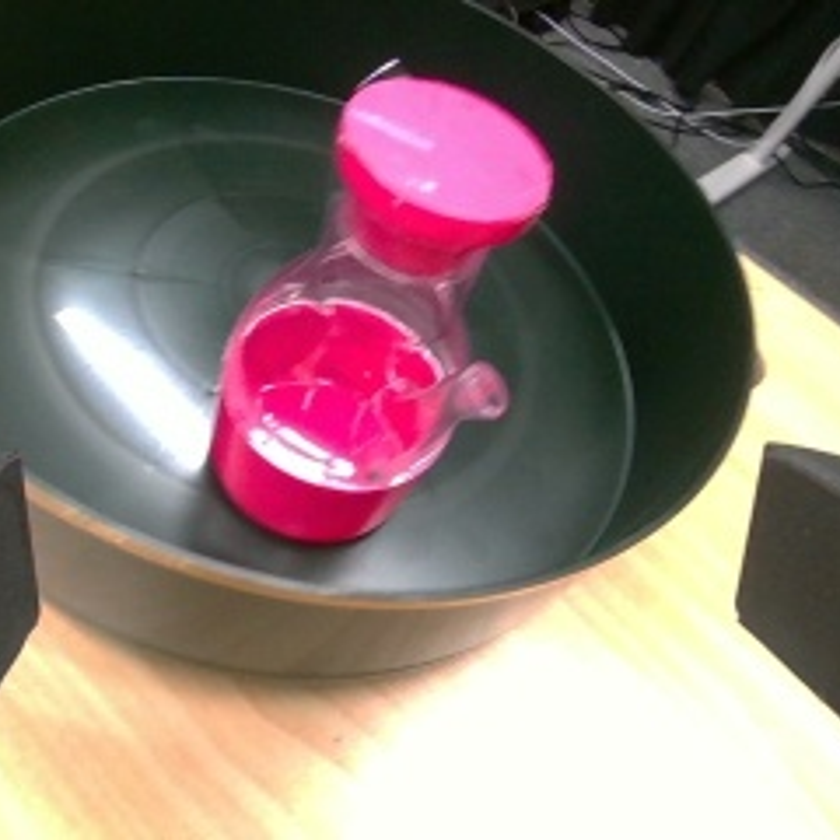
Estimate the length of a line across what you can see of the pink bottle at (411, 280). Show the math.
Actual span ≈ 12.3 cm
Endpoints: (288, 533), (498, 106)
Span in pixels = √((498 − 288)² + (533 − 106)²) = 476 px
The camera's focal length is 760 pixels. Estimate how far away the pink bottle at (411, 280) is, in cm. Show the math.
Distance = focal length × actual span ÷ span in pixels = 760 × 12.3 ÷ 476 = 19.6 cm
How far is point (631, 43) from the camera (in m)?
1.916
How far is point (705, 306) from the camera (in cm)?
26.3
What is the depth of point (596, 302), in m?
0.322
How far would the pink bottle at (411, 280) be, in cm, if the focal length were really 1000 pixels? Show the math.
Distance = focal length × actual span ÷ span in pixels = 1000 × 12.3 ÷ 476 = 25.8 cm
